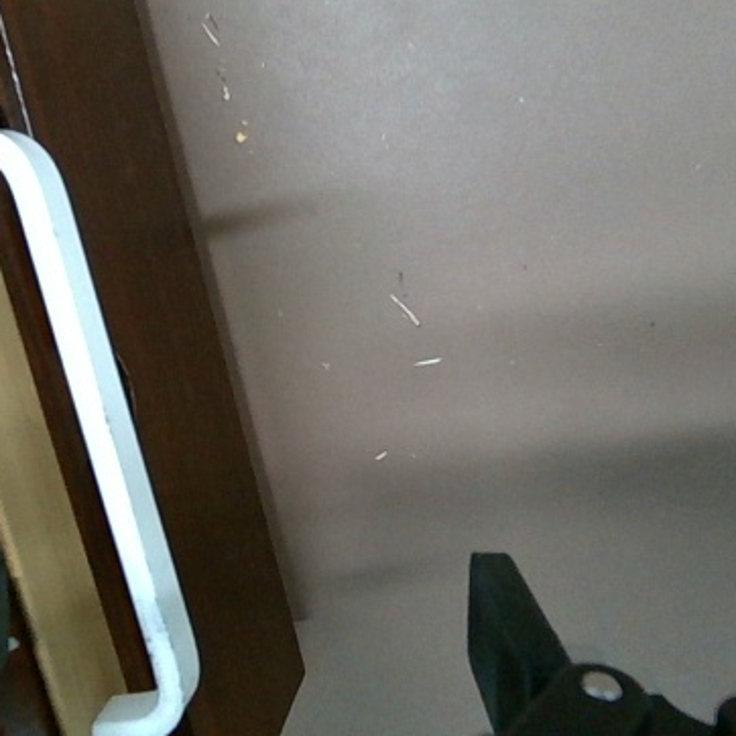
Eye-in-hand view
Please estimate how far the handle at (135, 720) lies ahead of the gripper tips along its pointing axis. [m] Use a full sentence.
Along where the gripper points, the separation between its tips and the handle at (135, 720) is 0.033m.
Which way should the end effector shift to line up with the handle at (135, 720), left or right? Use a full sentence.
With the gripper as reference, the handle at (135, 720) sits to the left.
